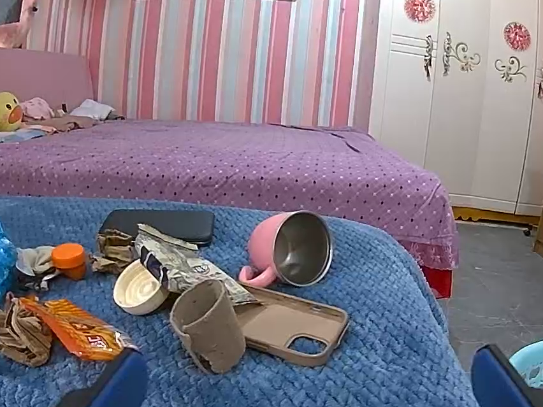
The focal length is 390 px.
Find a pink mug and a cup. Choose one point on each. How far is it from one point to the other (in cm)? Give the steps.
Pink mug: at (291, 251), depth ≈ 45.2 cm
Cup: at (209, 325), depth ≈ 25.0 cm
Offset across the image ≈ 6.1 cm
Depth offset = 45.2 - 25.0 = 20.2 cm
Total distance = sqrt(offset across the image^2 + depth offset^2) = sqrt(6.1^2 + 20.2^2) = 21.1 cm
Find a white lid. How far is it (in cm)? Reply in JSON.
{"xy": [141, 288], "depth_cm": 33.8}
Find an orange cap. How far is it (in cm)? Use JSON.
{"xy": [69, 261], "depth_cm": 35.5}
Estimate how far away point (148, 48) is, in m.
2.714
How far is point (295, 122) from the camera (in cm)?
298.6
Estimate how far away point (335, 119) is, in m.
2.991
